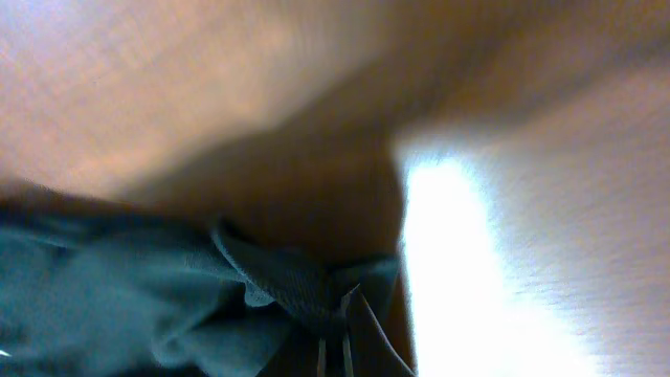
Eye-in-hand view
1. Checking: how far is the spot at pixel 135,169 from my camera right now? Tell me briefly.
The camera is 6.8 inches from the spot at pixel 135,169.
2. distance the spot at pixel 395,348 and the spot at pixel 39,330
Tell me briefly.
Close to 10.0 inches.
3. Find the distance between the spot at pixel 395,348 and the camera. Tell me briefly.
The camera is 6.5 inches from the spot at pixel 395,348.
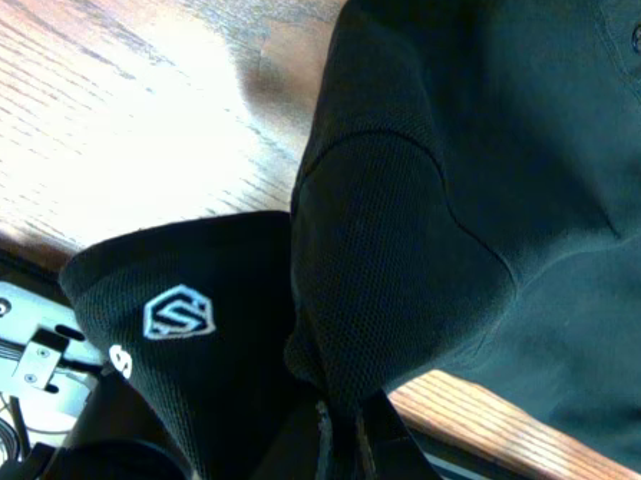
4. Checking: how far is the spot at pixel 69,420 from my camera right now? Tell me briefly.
The camera is 9.6 inches from the spot at pixel 69,420.
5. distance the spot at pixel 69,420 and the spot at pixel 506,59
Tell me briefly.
Close to 11.2 inches.
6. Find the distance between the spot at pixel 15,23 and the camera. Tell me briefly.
The camera is 8.5 inches from the spot at pixel 15,23.
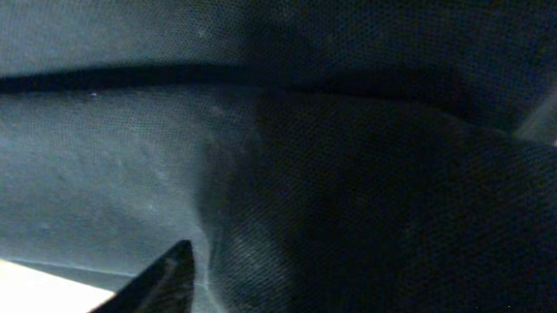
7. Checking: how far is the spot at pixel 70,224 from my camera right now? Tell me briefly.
The camera is 5.5 inches from the spot at pixel 70,224.
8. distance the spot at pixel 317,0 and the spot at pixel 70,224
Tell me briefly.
Close to 5.4 inches.
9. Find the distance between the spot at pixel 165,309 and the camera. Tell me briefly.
The camera is 2.7 inches from the spot at pixel 165,309.
